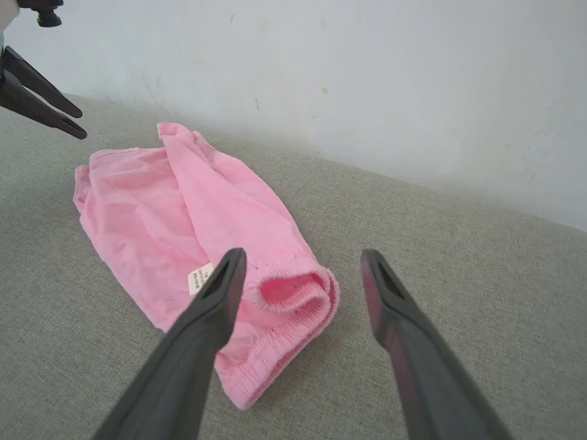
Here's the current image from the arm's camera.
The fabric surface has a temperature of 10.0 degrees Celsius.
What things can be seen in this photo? Pink garment, grey-green fabric surface, white wall, dark grippers
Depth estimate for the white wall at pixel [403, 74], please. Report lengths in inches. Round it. 15 inches
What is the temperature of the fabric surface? The fabric surface is at 10.0 degrees Celsius.
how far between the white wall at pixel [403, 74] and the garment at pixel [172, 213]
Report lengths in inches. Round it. 13 inches
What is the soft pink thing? A piece of clothing
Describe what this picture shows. A pink piece of clothing lies on a grey-green fabric surface beside a white wall, with dark gripper fingers reaching in from the edges.
